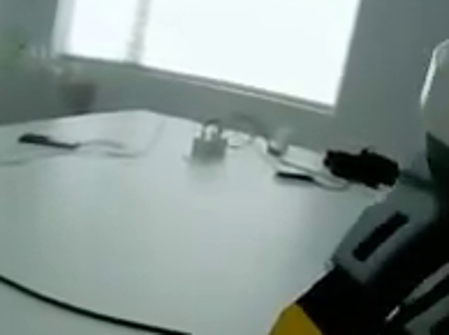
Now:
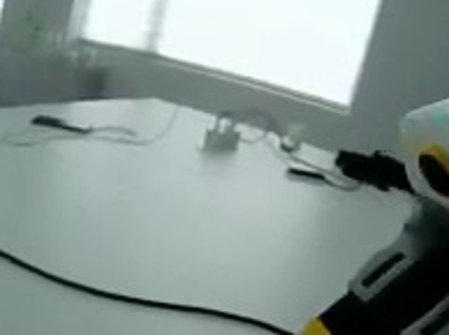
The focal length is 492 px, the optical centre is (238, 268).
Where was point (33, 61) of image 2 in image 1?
[18, 78]
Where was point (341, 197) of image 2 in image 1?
[330, 198]
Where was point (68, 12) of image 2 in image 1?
[50, 28]
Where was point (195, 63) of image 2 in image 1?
[179, 72]
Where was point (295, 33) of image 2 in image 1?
[277, 36]
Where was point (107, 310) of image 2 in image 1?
[102, 324]
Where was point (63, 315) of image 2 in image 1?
[58, 331]
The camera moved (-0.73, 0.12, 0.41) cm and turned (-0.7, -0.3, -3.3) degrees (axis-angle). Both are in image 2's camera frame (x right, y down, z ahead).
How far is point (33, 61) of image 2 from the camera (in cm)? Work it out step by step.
In image 1: (18, 78)
Lens distortion: too large to triangulate
Depth by eye ≈ 163.3 cm
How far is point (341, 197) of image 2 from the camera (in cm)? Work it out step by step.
In image 1: (330, 198)
Lens distortion: small
Without the rotation = (330, 198) rotated by (0.7, 0.3, 3.3) degrees = (337, 197)
Parallax in x = 337 − 341 = -4 px, too small to triangulate
Depth by eye ≈ 128.6 cm
